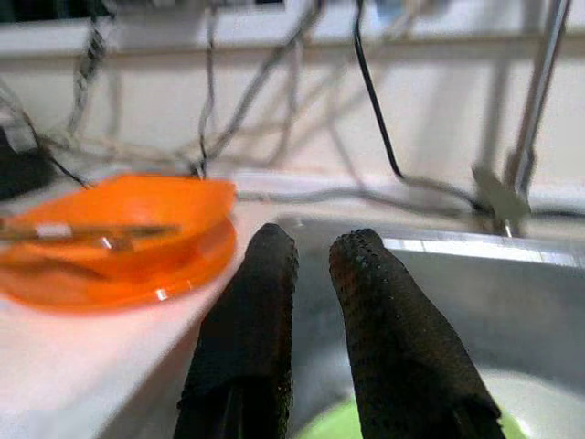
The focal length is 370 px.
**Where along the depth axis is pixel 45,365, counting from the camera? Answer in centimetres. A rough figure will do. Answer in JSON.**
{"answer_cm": 25}

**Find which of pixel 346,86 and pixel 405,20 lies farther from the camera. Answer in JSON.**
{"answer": "pixel 346,86"}

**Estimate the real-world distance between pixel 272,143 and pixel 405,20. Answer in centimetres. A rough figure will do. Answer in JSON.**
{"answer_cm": 22}

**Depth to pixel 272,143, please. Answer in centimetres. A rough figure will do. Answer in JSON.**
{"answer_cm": 52}

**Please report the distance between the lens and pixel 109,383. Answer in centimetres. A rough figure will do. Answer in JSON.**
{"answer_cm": 23}

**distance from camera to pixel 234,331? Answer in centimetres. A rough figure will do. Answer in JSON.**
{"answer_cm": 6}

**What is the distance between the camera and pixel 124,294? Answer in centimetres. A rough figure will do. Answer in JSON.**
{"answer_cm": 31}

